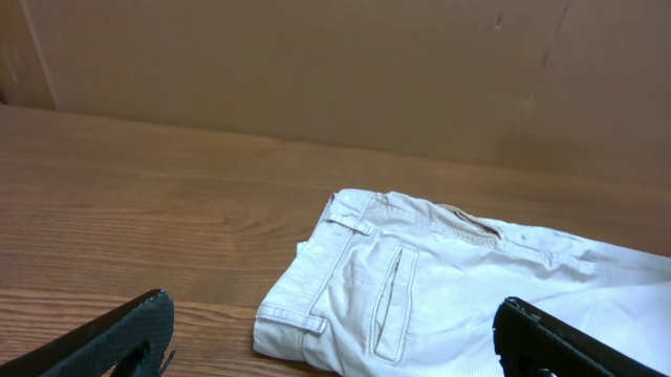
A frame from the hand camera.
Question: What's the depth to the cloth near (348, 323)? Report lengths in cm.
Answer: 26.5

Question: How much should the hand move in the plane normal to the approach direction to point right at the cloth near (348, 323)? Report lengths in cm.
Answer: right by 0.9 and down by 13.8

